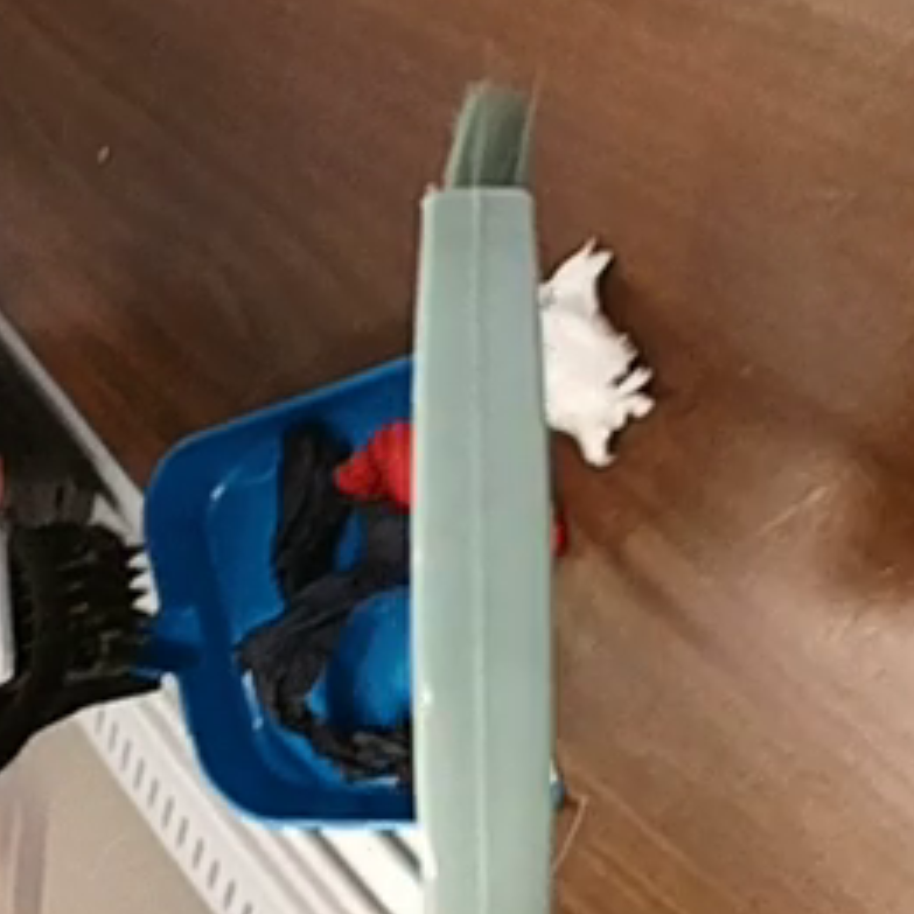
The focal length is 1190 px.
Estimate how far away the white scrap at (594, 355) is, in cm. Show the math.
Real span ≈ 4.9 cm
Edge pixels: (584, 250), (605, 463)
Apparent span = √((605 − 584)² + (463 − 250)²) = 214 px
Depth = focal length × real span ÷ apparent span = 1190 × 4.9 ÷ 214 = 27.2 cm
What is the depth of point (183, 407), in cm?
40.3
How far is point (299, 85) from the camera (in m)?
0.336
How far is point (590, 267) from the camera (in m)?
0.271
